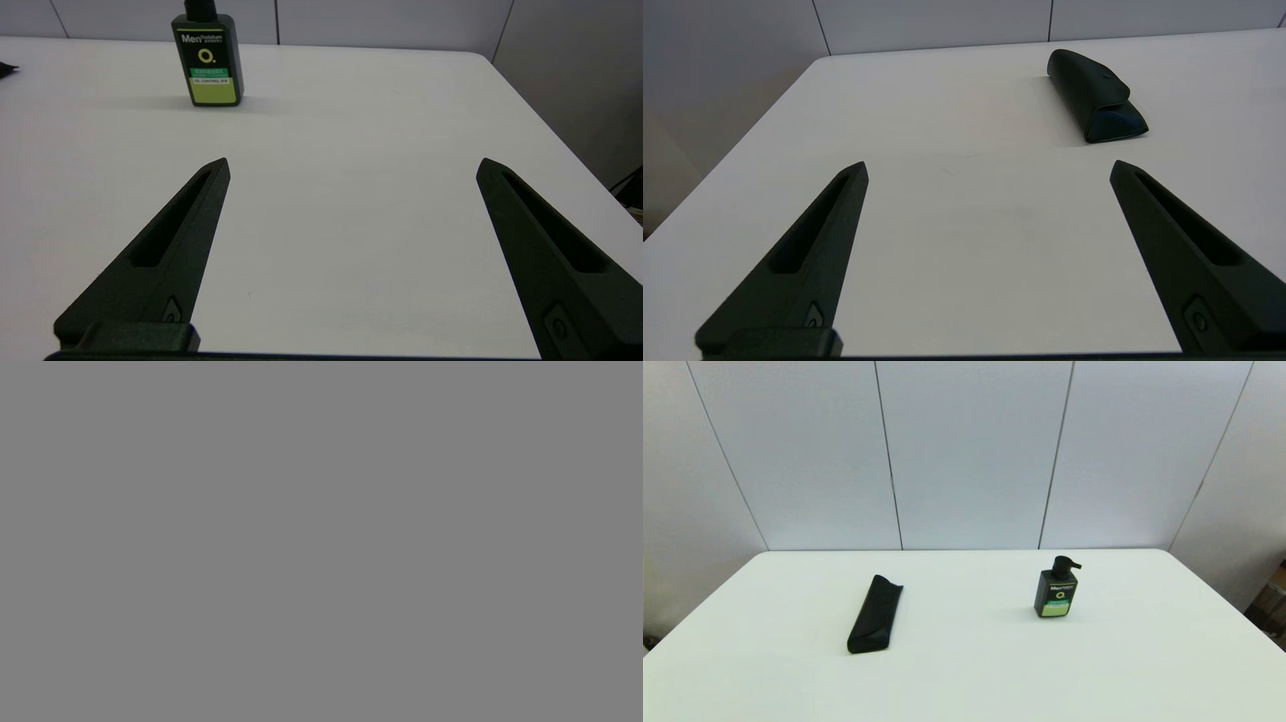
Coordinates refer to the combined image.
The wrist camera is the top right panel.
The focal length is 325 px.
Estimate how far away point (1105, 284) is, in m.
0.217
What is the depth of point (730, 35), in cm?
58.2
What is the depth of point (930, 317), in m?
0.208
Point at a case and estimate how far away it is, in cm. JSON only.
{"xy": [1095, 95], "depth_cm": 33.2}
